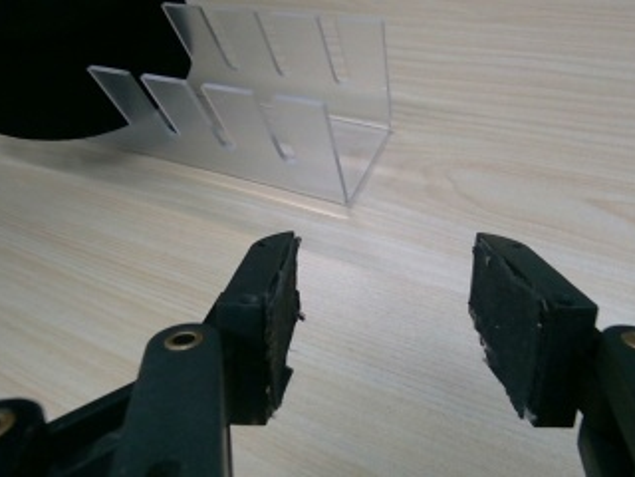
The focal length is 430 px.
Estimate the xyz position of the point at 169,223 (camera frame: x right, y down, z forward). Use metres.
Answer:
(-0.085, -0.009, 0.255)

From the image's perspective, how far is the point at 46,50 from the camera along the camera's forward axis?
0.725ft

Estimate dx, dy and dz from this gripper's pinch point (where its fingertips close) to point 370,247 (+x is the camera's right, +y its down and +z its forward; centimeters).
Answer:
(1.0, -0.2, 10.5)

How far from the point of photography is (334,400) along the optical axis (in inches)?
7.04

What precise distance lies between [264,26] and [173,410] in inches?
9.37

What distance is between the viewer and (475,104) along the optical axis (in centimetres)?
26.0

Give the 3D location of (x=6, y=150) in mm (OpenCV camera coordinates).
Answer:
(-228, -65, 331)

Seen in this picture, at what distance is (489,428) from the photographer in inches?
6.31

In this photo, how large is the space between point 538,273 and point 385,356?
0.382ft

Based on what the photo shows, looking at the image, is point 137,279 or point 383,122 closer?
point 137,279

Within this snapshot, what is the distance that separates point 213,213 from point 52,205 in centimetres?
11.4

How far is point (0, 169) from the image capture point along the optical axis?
1.047 ft

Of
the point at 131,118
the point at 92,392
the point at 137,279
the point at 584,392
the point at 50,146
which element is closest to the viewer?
the point at 584,392

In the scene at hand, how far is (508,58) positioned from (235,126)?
0.189 m

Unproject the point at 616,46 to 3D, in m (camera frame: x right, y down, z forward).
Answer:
(0.194, -0.124, 0.265)

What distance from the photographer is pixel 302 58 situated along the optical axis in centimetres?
25.2

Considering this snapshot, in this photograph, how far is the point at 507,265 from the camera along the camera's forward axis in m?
0.082

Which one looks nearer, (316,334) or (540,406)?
(540,406)

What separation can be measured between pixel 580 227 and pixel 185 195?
21.7 centimetres

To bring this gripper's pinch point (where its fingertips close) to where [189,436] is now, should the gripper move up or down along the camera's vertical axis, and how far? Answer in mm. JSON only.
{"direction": "down", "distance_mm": 17}

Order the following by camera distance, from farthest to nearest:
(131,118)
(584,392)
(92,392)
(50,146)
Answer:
(50,146), (131,118), (92,392), (584,392)

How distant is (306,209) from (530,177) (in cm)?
12.1

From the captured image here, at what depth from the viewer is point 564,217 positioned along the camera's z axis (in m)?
0.203

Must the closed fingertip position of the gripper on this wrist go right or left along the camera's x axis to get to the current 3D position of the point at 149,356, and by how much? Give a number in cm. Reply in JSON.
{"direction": "left", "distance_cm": 4.2}

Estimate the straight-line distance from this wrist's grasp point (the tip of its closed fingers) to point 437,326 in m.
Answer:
0.090

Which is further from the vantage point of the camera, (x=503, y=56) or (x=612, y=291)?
(x=503, y=56)

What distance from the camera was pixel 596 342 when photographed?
66 mm
